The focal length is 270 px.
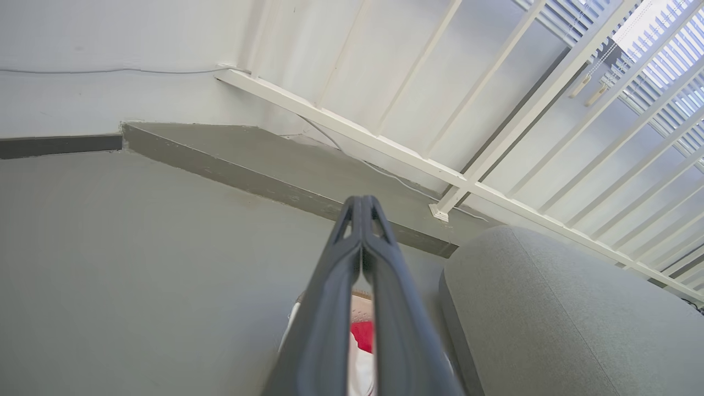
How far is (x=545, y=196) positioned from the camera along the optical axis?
104.8 centimetres

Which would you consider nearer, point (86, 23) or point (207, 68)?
point (86, 23)

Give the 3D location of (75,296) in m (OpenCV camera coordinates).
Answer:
(-0.442, 0.175, 0.400)

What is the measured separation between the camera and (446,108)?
3.180 ft

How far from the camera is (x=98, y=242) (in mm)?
474

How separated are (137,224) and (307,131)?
618 millimetres

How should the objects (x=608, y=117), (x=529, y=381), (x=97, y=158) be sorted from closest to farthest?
(x=529, y=381), (x=97, y=158), (x=608, y=117)

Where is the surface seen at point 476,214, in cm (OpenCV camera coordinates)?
(56.7, 12.2, 120.1)

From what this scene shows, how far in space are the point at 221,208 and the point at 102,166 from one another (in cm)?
27.8

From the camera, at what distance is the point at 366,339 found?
483mm

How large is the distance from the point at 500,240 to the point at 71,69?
96.2 cm

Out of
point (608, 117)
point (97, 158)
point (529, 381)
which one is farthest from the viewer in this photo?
point (608, 117)

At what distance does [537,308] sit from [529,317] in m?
0.02

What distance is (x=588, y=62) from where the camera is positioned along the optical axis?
0.77 metres

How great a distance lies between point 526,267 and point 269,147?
748 millimetres

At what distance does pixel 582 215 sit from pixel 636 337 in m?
0.81

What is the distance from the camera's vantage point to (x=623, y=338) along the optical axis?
419 mm

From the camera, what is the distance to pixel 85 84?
50.9cm

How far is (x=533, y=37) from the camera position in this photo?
828 millimetres

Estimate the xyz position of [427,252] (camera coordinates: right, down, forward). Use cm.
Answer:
(26.5, 22.5, 92.4)

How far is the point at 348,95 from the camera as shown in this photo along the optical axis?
0.95 metres

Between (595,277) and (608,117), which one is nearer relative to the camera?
(595,277)

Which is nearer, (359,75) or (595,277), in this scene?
(595,277)
